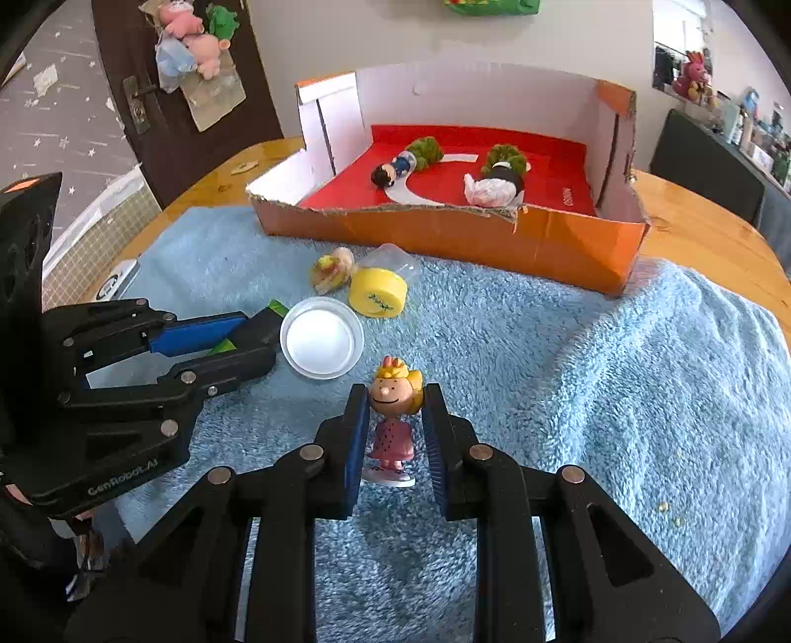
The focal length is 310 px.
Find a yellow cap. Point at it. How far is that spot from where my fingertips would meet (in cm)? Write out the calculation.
Where the fingertips would meet: pixel (395, 400), depth ≈ 12.9 cm
Yellow cap: pixel (377, 291), depth ≈ 14.7 cm
Forward = object depth − fingertip depth = 14.7 − 12.9 = 1.8 cm
Right of the fingertips ≈ -0.9 cm
Down from the fingertips ≈ -4.8 cm
Straight-line distance = √(forward² + right² + down²) = √(1.8² + (-0.9)² + (-4.8)²) = 5.2 cm
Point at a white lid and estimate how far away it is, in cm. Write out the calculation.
Pixel: (322, 338)
Edge pixels: (280, 338), (363, 338)
Size in the image = 363 − 280 = 83 px
Physical size ≈ 4.2 cm
Depth = focal length × physical size / size in the image = 310 × 4.2 / 83 = 15.7 cm
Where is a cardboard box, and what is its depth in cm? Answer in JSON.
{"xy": [575, 119], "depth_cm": 22.1}
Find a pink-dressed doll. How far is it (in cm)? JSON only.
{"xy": [396, 389], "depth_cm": 10.9}
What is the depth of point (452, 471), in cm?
7.0
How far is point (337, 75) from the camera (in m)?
0.25
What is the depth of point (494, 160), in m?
0.24
